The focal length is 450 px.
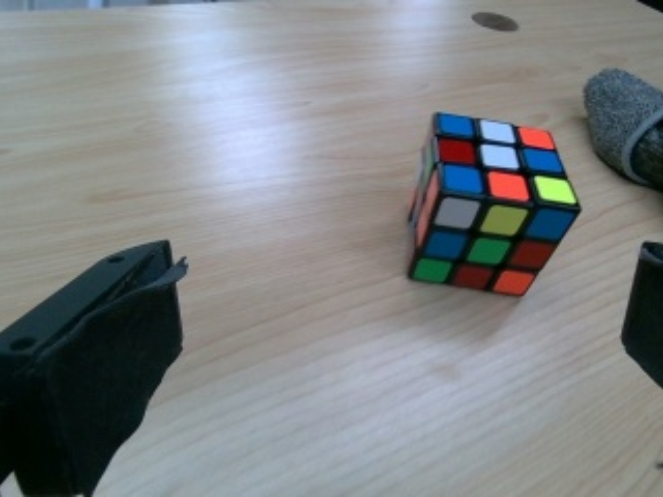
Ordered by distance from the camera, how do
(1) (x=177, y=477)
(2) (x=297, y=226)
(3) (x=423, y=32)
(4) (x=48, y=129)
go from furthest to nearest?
1. (3) (x=423, y=32)
2. (4) (x=48, y=129)
3. (2) (x=297, y=226)
4. (1) (x=177, y=477)

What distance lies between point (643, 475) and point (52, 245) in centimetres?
25.8

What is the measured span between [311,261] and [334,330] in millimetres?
38

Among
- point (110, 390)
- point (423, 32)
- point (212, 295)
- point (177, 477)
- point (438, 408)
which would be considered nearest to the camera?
point (110, 390)

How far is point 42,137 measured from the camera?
0.260 metres

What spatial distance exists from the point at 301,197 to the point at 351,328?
0.276 ft

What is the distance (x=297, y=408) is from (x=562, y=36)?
0.458 meters

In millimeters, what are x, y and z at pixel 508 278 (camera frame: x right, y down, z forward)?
(80, 14, 199)

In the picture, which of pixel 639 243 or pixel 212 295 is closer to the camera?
pixel 212 295

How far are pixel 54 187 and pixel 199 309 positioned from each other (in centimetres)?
11.1

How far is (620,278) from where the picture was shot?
0.221 metres

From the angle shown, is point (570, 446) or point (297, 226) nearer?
point (570, 446)

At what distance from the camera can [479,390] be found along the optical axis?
17.4cm

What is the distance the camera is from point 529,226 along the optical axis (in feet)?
0.578

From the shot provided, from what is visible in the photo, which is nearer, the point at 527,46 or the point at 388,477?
the point at 388,477

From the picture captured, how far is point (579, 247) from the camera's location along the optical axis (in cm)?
23.4

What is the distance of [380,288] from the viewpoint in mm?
205

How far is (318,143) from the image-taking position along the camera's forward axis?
27.8 centimetres

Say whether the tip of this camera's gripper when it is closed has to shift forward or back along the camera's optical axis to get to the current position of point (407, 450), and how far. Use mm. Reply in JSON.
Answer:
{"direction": "forward", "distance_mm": 46}

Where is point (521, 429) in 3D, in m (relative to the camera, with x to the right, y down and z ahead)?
(0.071, 0.068, 0.165)

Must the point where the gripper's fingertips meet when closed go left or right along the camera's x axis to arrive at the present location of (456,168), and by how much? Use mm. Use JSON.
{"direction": "right", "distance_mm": 35}

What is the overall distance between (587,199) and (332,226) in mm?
158

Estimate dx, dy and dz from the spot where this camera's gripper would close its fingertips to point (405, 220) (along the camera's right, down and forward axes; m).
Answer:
(0.024, -0.017, 0.126)

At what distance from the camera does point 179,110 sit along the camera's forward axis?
28.9 centimetres

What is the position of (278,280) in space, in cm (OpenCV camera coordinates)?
(-2.3, 1.4, 20.4)

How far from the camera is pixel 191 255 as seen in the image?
21.0 centimetres

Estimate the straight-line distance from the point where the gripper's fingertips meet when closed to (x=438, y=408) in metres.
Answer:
0.086
